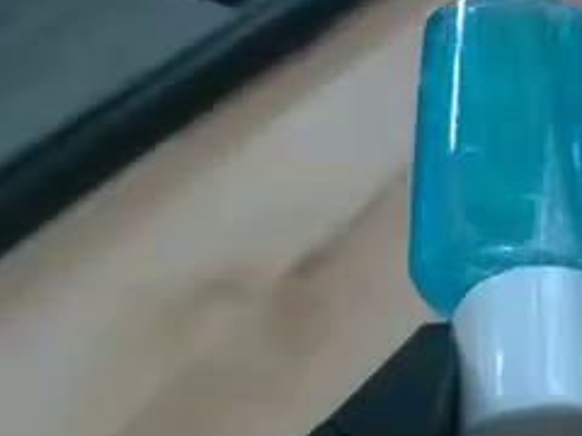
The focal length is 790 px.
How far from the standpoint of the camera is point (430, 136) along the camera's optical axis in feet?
0.400

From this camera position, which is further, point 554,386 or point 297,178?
point 297,178

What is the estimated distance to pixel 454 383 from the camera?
0.284 feet

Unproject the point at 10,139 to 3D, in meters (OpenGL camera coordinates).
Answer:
(-0.689, 0.200, -2.194)

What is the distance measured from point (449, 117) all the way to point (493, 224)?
2.5 centimetres

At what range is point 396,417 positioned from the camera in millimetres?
75

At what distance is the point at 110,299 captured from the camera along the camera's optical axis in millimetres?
265

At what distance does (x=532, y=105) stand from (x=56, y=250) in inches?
8.30

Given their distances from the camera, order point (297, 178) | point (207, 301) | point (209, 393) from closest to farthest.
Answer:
point (209, 393) → point (207, 301) → point (297, 178)

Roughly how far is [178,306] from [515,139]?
161mm

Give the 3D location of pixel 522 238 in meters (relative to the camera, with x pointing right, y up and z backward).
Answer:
(0.030, -0.003, -0.098)

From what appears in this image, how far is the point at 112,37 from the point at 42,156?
7.425 feet

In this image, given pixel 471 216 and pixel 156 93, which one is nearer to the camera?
pixel 471 216

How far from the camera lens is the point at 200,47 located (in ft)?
1.104

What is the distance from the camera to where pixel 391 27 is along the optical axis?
343 mm

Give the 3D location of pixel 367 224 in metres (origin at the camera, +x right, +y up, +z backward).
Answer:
(0.025, -0.002, -0.256)

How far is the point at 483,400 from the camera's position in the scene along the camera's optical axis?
0.086 metres

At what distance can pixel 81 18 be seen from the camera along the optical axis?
2.621 meters

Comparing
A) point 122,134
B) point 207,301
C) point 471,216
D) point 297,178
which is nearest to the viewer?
point 471,216

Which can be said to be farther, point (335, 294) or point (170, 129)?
point (170, 129)

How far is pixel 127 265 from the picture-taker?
0.901 ft

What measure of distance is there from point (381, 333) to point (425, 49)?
0.340 feet

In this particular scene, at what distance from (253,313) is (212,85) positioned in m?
0.123
